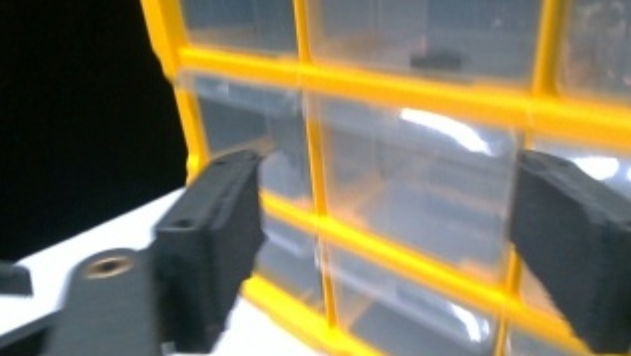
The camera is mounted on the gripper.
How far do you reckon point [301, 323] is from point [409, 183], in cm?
16.4 cm

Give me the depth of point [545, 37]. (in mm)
147 mm

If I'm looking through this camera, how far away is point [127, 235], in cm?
50.0 cm

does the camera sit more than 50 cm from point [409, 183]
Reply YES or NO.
NO

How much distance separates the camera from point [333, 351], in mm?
310 mm

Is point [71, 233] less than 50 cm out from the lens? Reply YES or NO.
NO

